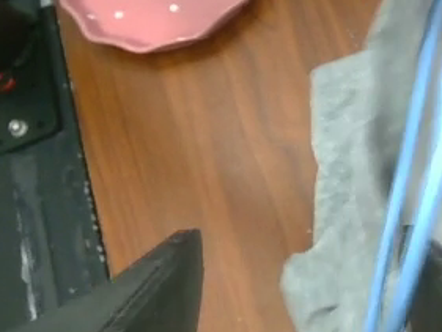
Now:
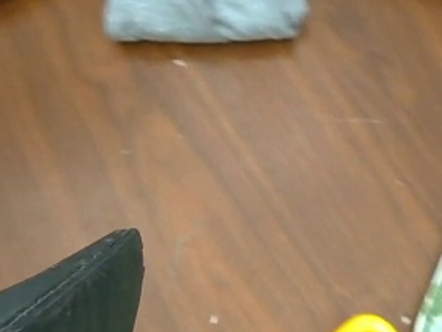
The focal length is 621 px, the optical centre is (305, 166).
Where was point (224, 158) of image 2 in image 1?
hidden
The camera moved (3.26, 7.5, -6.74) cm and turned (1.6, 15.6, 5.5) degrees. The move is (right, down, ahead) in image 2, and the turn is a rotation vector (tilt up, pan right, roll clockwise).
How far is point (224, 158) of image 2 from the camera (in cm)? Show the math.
In image 1: hidden, so can't triangulate
Estimated depth ≈ 49.3 cm
